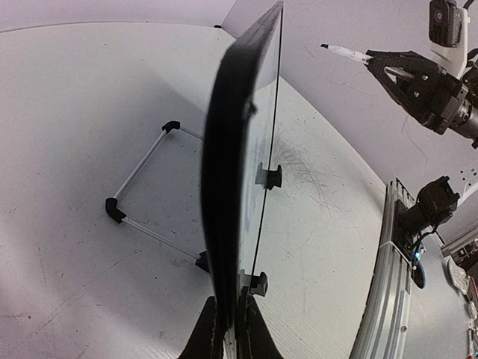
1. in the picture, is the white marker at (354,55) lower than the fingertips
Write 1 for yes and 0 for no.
0
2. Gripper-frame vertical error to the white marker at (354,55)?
up by 0.102 m
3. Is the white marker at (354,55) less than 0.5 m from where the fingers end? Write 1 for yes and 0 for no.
1
